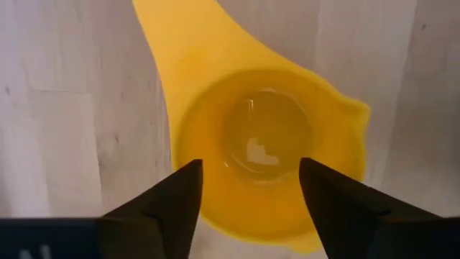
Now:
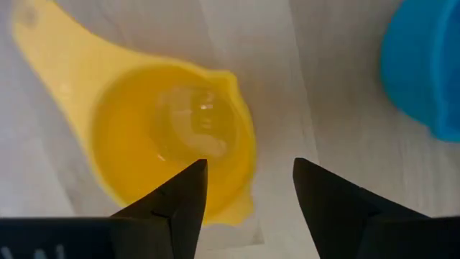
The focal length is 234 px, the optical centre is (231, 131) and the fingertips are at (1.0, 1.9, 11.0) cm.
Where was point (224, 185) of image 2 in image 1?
[284, 213]
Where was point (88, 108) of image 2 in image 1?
[190, 96]
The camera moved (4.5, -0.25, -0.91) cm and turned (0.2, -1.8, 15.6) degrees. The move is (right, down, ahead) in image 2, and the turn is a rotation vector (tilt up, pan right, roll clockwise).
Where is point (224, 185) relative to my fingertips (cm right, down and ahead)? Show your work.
Match in image 1: (284, 213)
Lens distortion: small
Without the rotation = (284, 213) rotated by (-0.2, 1.8, -15.6) degrees = (312, 196)
Disparity in x = 312 - 224 = 88 px
Pixels from centre = 312 - 231 = 81 px
Depth = (focal length * move right - pixels from centre * move ahead) / disparity = (234 * 4.5 - 81 * (-0.91)) / 88 = (1053 - (-73.71)) / 88 = 1126.71 / 88 = 12.8 cm
Right of the camera = (x - centre x) * depth / focal length = (224 - 231) * 12.8 / 234 = -0.4 cm
Down from the camera = (y - centre y) * depth / focal length = (185 - 131) * 12.8 / 234 = 3.0 cm
From the fingertips = (right, down, depth) - fingertips = (-0.4, 3.0, 12.8) - (1.0, 1.9, 11.0) = (-1.4, 1.1, 1.8) cm
Between the fingers? maybe
